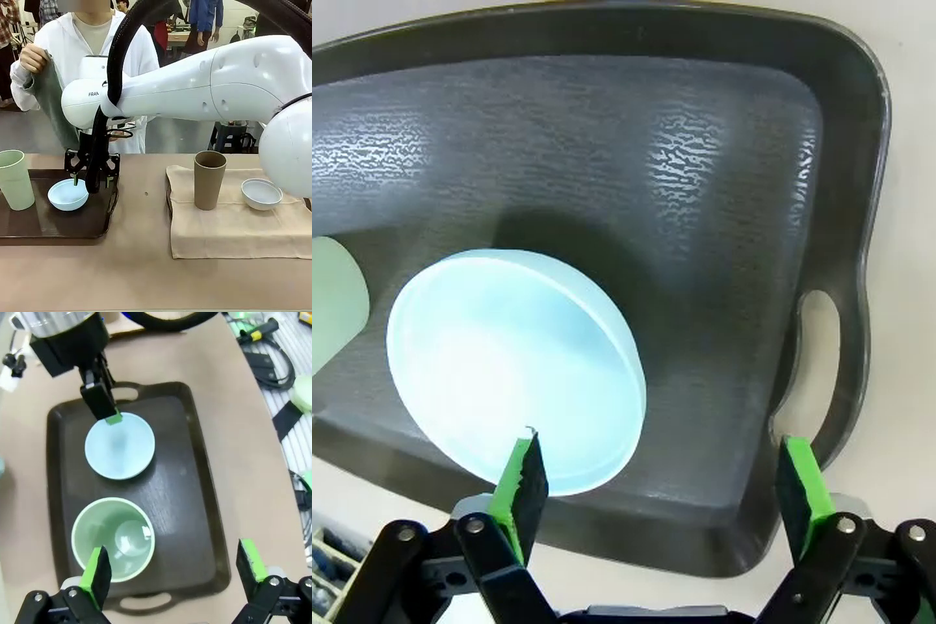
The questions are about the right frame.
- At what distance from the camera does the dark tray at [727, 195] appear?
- 18.3 cm, roughly.
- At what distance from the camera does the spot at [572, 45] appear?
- 16.6 cm, roughly.
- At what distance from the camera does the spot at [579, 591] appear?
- 35.2 cm, roughly.
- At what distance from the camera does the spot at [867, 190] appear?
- 14.7 cm, roughly.
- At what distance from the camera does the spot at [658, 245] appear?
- 19.9 cm, roughly.
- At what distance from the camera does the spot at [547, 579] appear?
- 35.4 cm, roughly.
